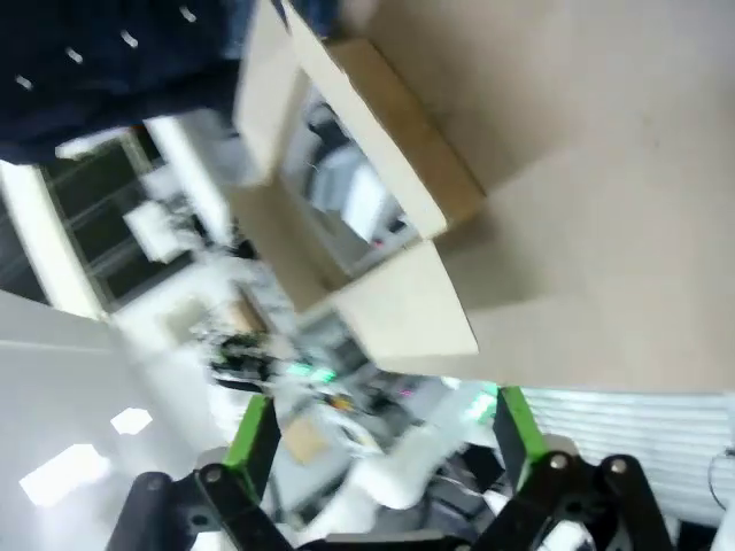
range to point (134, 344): 183.5 in.
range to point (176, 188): 178.4 in.
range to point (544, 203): 15.7 in.
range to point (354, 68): 17.1 in.
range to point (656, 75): 9.1 in.
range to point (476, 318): 24.5 in.
